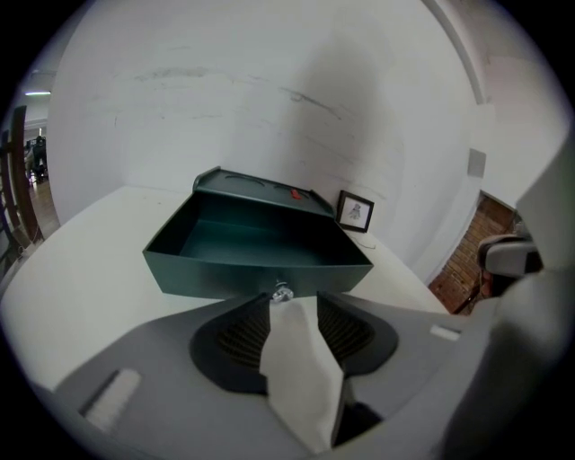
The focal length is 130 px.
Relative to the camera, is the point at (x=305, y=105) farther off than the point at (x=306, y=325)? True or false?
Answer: True
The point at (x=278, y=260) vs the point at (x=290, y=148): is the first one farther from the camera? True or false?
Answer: False
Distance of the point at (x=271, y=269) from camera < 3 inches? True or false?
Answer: False
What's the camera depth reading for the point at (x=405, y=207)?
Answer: 19.2 inches
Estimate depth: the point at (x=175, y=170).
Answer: 9.5 inches
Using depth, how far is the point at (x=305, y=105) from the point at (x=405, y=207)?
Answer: 22.4 inches
